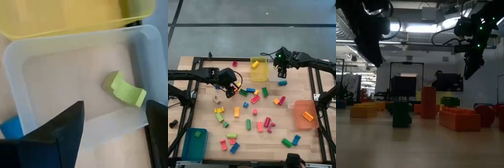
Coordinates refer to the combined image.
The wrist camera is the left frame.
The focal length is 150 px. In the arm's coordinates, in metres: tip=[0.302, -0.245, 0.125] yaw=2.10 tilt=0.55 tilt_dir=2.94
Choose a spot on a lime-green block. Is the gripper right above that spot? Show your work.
Lime-green block: at (127, 90)
Going straight down, the gripper lands at: (74, 99)
Gap right in the picture ≈ 0.080 m
Gap up in the picture ≈ 0.014 m
Picture right, in the arm's axes = (cos(yaw), sin(yaw)) = (cos(2.10), sin(2.10)) = (-0.505, 0.863)
Picture up, in the arm's axes = (-sin(yaw), cos(yaw)) = (-0.863, -0.505)
Move = gap right × picture right + gap up × picture up = 0.080 × (-0.505, 0.863) + 0.014 × (-0.863, -0.505) = (-0.052, 0.062) m
Goal = tip + move = (0.302, -0.245) + (-0.052, 0.062) = (0.250, -0.183) m
Distance to move = √((-0.052)² + 0.062²) = 0.081 m
Lined up (within 0.02 m)? 0.081 ≥ 0.02, so no
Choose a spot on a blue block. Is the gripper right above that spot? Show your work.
Blue block: at (10, 127)
Going straight down, the gripper lands at: (74, 99)
Gap right in the picture ≈ -0.081 m
Gap up in the picture ≈ -0.029 m
Picture right, in the arm's axes = (cos(yaw), sin(yaw)) = (cos(2.10), sin(2.10)) = (-0.505, 0.863)
Picture up, in the arm's axes = (-sin(yaw), cos(yaw)) = (-0.863, -0.505)
Move = gap right × picture right + gap up × picture up = -0.081 × (-0.505, 0.863) + (-0.029) × (-0.863, -0.505) = (0.066, -0.055) m
Goal = tip + move = (0.302, -0.245) + (0.066, -0.055) = (0.368, -0.300) m
Distance to move = √(0.066² + (-0.055)²) = 0.086 m
Lined up (within 0.02 m)? 0.086 ≥ 0.02, so no
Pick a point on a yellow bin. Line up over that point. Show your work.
Yellow bin: at (67, 13)
Going straight down, the gripper lands at: (74, 99)
Gap right in the picture ≈ -0.014 m
Gap up in the picture ≈ 0.125 m
Picture right, in the arm's axes = (cos(yaw), sin(yaw)) = (cos(2.10), sin(2.10)) = (-0.505, 0.863)
Picture up, in the arm's axes = (-sin(yaw), cos(yaw)) = (-0.863, -0.505)
Move = gap right × picture right + gap up × picture up = -0.014 × (-0.505, 0.863) + 0.125 × (-0.863, -0.505) = (-0.101, -0.075) m
Goal = tip + move = (0.302, -0.245) + (-0.101, -0.075) = (0.201, -0.320) m
Distance to move = √((-0.101)² + (-0.075)²) = 0.126 m
Already lined up (within 0.02 m)? 0.126 ≥ 0.02, so no
